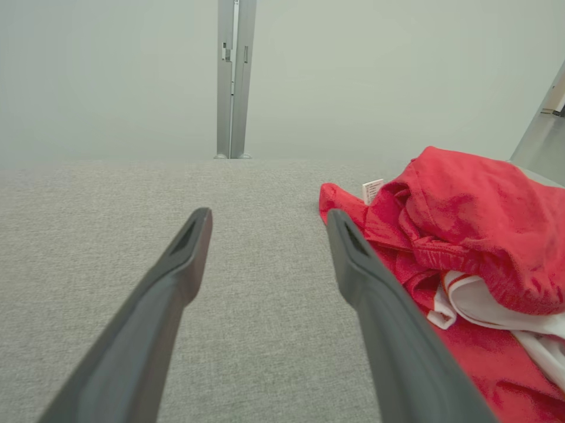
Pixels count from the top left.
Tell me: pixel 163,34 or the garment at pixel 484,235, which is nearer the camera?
The garment at pixel 484,235

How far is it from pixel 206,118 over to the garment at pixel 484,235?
62.0cm

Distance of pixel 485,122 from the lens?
92.2cm

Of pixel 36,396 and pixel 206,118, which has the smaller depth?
Pixel 36,396

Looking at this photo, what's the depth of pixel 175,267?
7.7cm

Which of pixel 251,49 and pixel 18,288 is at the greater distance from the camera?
Pixel 251,49

